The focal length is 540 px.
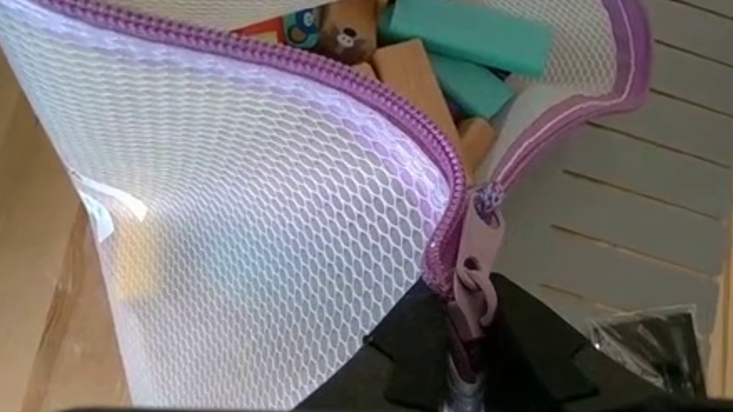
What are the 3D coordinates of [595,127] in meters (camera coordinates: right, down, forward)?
(0.132, -0.045, 0.303)

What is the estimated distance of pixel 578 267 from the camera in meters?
0.285

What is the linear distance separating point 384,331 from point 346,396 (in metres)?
0.018

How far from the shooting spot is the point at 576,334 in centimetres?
7.5

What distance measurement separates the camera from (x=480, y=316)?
0.285ft

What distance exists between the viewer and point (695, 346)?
0.912 ft

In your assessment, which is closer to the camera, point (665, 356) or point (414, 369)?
point (414, 369)

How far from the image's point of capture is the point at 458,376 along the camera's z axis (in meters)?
0.091

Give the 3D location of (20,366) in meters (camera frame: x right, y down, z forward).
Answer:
(-0.158, 0.074, 0.256)

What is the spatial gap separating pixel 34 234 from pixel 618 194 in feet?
0.997

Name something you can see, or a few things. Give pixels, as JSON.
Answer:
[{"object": "mesh pouch", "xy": [246, 219]}]

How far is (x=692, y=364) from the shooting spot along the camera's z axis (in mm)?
276

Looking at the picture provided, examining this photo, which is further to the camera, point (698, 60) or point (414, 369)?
point (698, 60)

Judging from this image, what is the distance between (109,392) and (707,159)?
0.341 meters

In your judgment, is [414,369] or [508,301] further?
[508,301]

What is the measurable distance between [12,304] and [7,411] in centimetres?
4.8

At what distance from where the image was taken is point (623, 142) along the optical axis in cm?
30.2

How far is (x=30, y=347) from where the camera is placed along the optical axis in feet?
0.847
